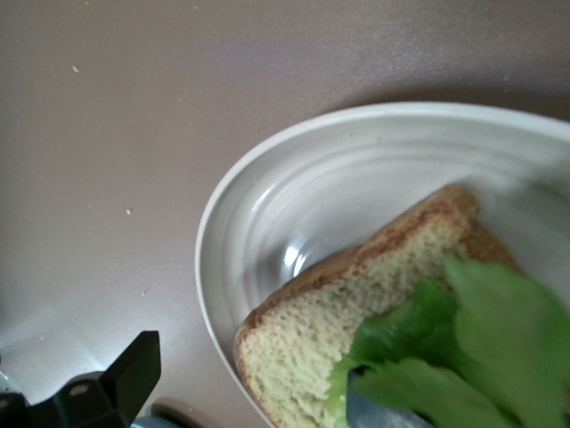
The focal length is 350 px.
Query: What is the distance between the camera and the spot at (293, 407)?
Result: 17 cm
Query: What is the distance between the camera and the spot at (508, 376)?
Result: 8 cm
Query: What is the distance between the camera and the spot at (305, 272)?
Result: 14 cm
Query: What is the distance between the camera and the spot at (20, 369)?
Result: 77 cm
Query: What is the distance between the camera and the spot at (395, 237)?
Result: 11 cm
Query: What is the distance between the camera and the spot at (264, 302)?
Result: 16 cm
